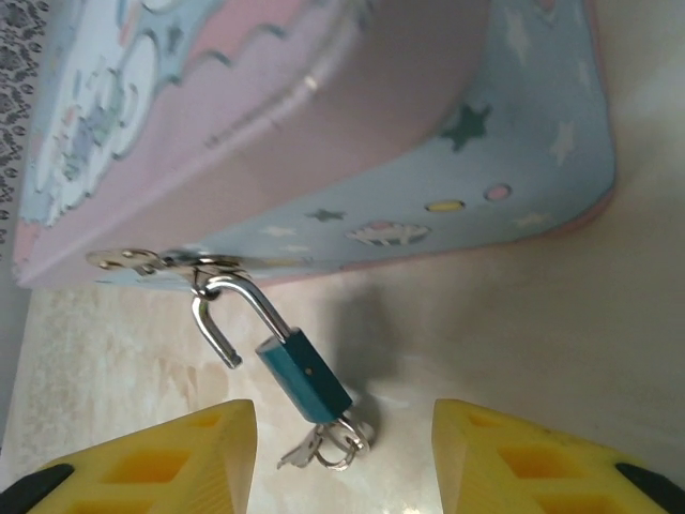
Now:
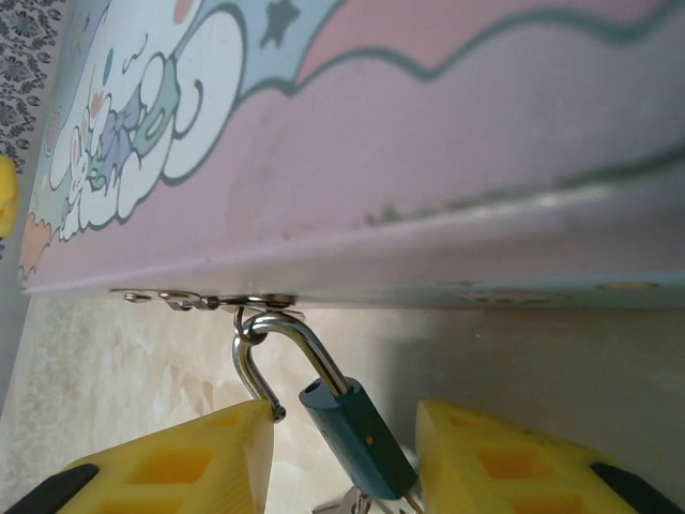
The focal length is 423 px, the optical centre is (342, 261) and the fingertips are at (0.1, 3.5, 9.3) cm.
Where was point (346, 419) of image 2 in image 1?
[287, 355]
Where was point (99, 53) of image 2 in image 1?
[69, 74]
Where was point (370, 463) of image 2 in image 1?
[310, 390]
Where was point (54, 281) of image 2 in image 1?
[42, 261]
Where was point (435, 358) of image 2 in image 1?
[369, 311]
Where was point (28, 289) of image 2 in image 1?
[21, 280]
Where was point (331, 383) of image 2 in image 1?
[276, 331]
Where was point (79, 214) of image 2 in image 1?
[60, 203]
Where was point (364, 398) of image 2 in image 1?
[302, 338]
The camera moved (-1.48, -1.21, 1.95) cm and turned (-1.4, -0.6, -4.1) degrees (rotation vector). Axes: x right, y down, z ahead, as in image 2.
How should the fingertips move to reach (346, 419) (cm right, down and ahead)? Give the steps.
Same point in image 1: (287, 355)
Lens distortion: small
Corrected for the turn = (287, 355) rotated by (1.4, 0.6, 4.1) degrees = (286, 340)
Disparity in y = 340 - 419 = -79 px
Pixels from centre = 340 - 261 = 79 px
Depth = (focal length * move down - pixels from centre * move ahead) / disparity = (423 * (-1.21) - 79 * 1.95) / (-79) = (-511.83 - 154.05) / (-79) = -665.88 / (-79) = 8.4 cm
Right of the camera = (x - centre x) * depth / focal length = (346 - 342) * 8.4 / 423 = 0.1 cm
Down from the camera = (y - centre y) * depth / focal length = (419 - 261) * 8.4 / 423 = 3.1 cm
Offset = (right, down, depth) - fingertips = (0.1, 3.1, 8.4) - (0.1, 3.5, 9.3) = (0.0, -0.4, -0.9) cm
Between the fingers? yes
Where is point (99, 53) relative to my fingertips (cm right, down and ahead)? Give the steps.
Same point in image 1: (69, 74)
Lens distortion: small, but there's too little parallax to triangulate reliably
Estimated depth ~ 9.4 cm
Right of the camera ~ -5.5 cm
Down from the camera ~ -4.7 cm
Offset = (right, down, depth) - fingertips = (-5.5, -4.7, 9.4) - (0.1, 3.5, 9.3) = (-5.6, -8.2, 0.1) cm
Between the fingers? no
